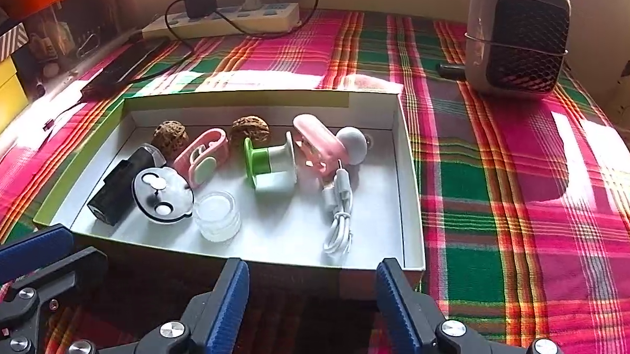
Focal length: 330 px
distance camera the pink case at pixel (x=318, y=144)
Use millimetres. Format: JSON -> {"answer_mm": 212}
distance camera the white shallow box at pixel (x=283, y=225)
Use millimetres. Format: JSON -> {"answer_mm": 198}
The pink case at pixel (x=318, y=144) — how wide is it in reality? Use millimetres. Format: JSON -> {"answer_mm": 24}
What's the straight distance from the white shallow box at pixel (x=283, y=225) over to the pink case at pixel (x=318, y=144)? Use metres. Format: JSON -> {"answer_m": 0.058}
